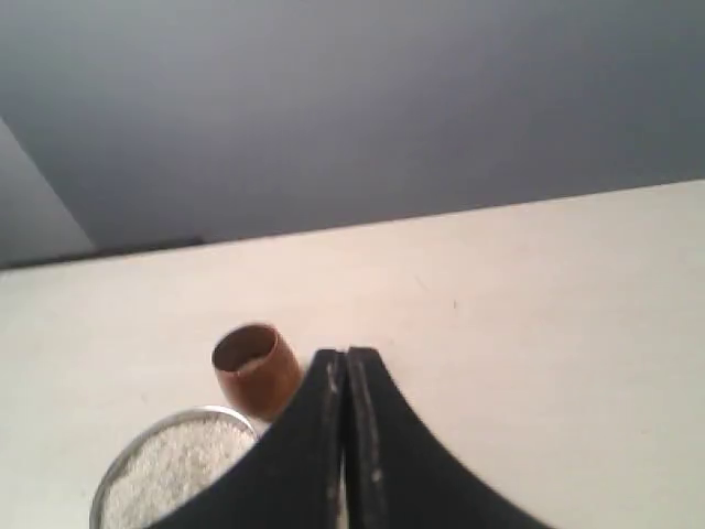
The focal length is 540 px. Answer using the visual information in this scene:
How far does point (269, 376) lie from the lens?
0.485 meters

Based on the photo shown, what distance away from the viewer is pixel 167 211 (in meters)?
1.098

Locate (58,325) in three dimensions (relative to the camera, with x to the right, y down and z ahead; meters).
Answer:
(-0.412, 0.118, 0.774)

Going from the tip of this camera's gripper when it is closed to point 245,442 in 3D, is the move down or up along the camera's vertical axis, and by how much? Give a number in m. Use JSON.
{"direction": "down", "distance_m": 0.134}

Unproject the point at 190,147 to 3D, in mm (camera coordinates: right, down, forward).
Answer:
(-293, -173, 992)

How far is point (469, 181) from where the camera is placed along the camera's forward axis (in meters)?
0.965

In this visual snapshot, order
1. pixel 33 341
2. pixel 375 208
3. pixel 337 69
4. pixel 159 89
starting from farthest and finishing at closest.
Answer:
pixel 375 208 > pixel 159 89 > pixel 337 69 > pixel 33 341

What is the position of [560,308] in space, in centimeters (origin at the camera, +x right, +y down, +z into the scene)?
(20.8, 6.6, 54.4)

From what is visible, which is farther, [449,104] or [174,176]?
[174,176]

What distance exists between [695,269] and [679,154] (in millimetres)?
436

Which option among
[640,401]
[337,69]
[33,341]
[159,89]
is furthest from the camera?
[159,89]

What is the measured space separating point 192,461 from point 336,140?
2.032 feet

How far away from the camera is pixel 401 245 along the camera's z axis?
701 millimetres

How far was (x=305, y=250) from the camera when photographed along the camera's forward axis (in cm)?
75.4

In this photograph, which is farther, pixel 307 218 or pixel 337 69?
pixel 307 218

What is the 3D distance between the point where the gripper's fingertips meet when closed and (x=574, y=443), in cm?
37.7

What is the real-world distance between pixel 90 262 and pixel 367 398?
91.8cm

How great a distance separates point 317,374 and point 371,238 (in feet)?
2.072

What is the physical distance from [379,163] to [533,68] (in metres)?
0.291

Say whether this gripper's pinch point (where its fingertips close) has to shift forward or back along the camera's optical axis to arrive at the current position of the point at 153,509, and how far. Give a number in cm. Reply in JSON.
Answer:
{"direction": "forward", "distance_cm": 30.1}

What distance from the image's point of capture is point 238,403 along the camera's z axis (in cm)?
50.7

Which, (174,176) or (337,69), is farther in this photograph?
(174,176)

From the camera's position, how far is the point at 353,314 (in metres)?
0.619

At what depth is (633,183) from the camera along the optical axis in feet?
3.049

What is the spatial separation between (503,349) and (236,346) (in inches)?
10.16

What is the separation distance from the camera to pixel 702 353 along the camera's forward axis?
0.461m

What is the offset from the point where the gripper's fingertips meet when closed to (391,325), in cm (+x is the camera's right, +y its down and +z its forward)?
(4.5, 5.9, 46.9)
